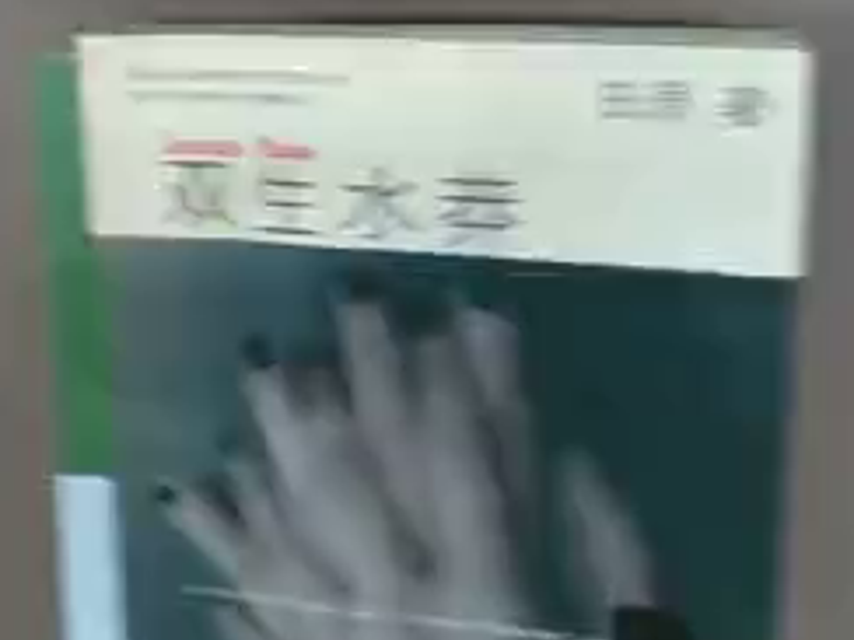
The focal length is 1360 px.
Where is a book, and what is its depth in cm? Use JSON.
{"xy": [421, 302], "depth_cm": 31.7}
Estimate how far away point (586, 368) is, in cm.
30.8
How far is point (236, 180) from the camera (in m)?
0.32
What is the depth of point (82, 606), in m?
0.37
